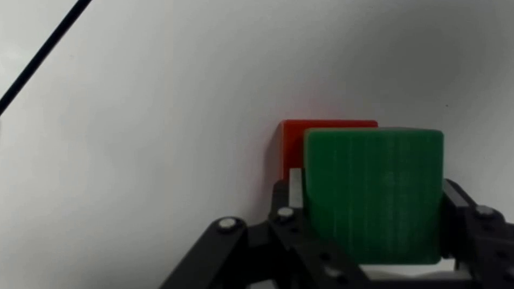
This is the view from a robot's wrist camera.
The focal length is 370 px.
From this photo, how wide is the green block located at (371, 166)? [centimetres] Round it. Return JSON.
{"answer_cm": 5}
I want to know how far the green block located at (371, 166) is from the camera. [centimetres] Round it. Return JSON.
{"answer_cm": 14}
